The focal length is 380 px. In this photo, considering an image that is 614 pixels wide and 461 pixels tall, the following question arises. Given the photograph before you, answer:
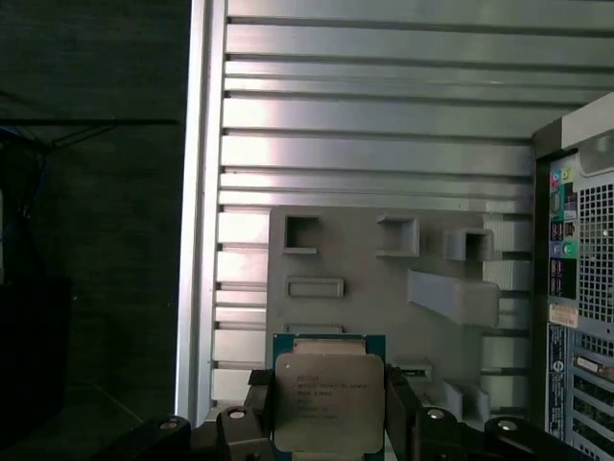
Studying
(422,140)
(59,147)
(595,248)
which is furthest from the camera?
(59,147)

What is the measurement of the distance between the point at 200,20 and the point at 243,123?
0.119 m

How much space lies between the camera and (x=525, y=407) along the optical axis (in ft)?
1.272

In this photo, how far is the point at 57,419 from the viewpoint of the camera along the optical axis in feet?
3.933

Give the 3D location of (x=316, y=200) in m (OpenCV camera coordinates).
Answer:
(0.011, -0.035, 0.395)

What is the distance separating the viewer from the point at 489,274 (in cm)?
39.2

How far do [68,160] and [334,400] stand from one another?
138.6cm

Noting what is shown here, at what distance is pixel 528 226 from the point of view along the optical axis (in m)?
0.394

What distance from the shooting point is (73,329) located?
121.3 cm

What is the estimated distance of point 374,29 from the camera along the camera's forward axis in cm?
40.1

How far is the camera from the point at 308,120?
39.7 centimetres

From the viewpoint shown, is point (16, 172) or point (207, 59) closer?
point (207, 59)

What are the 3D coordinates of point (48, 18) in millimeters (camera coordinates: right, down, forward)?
(-871, -731, 1278)

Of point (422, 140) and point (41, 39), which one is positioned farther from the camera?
point (41, 39)

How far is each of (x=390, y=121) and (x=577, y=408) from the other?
0.332 meters

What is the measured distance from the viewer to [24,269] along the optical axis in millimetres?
1209

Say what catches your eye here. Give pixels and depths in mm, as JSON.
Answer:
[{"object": "computer case", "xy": [576, 289], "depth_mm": 336}, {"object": "cpu", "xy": [328, 389], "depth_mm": 147}]

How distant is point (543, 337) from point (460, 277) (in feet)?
0.321
